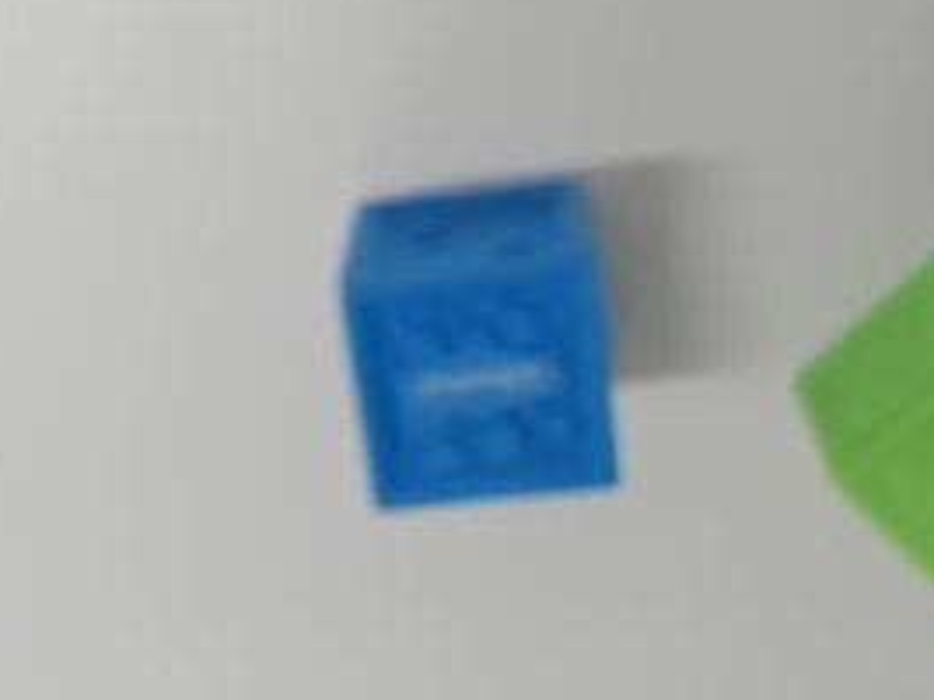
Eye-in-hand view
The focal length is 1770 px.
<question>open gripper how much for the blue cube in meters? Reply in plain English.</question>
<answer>Edge to edge, the blue cube spans 0.05 m.</answer>
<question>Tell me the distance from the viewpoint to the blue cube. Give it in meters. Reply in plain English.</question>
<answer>In camera coordinates, the blue cube has a depth of 0.37 m.</answer>
